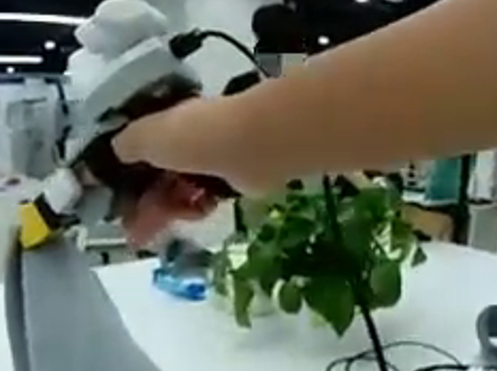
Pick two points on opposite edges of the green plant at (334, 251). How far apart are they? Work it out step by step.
Actual span ≈ 35.4 cm
Opposite edges: (233, 309), (400, 215)
Span in pixels = √((400 − 233)² + (309 − 215)²) = 192 px
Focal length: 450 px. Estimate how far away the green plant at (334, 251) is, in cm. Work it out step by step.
Distance = focal length × actual span ÷ span in pixels = 450 × 35.4 ÷ 192 = 83.0 cm
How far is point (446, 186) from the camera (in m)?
1.73
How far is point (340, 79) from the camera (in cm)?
19.3
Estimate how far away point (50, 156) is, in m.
3.69
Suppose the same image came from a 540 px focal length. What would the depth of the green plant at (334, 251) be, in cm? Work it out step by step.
Distance = focal length × actual span ÷ span in pixels = 540 × 35.4 ÷ 192 = 99.6 cm
